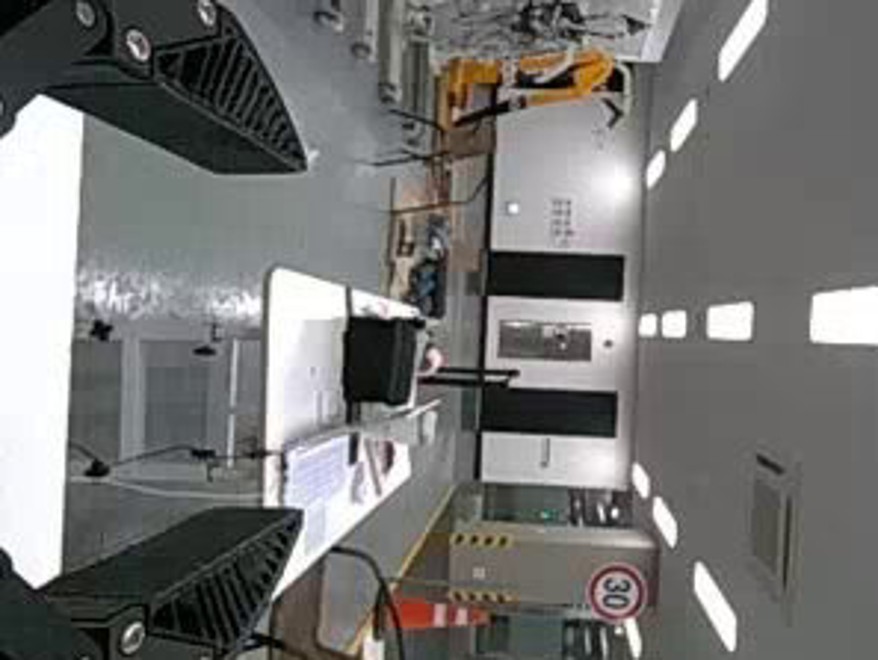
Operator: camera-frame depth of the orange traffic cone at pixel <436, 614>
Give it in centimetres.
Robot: The distance from the camera to the orange traffic cone at pixel <436, 614> is 470.7 cm.
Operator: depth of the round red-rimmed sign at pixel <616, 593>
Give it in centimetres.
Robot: The distance from the camera to the round red-rimmed sign at pixel <616, 593> is 506.1 cm.
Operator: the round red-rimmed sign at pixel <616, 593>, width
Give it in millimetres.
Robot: In reality, the round red-rimmed sign at pixel <616, 593> is 456 mm wide.
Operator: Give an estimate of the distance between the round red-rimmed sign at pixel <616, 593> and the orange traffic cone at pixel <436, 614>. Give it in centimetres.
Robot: The real-world distance between the round red-rimmed sign at pixel <616, 593> and the orange traffic cone at pixel <436, 614> is approximately 142.0 cm.
